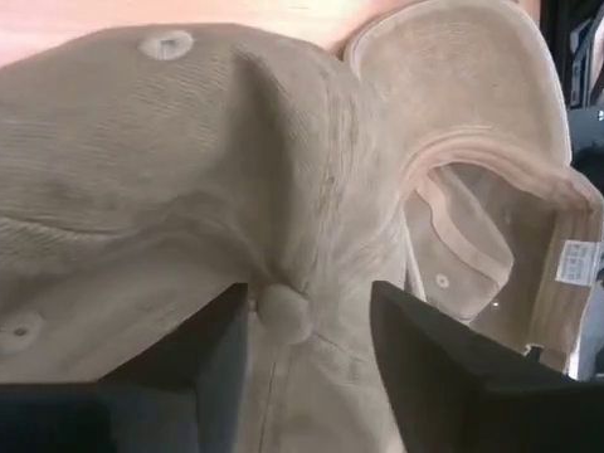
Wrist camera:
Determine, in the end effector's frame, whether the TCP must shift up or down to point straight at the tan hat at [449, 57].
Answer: up
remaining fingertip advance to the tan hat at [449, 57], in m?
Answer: about 0.149 m
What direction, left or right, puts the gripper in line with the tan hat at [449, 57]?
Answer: right
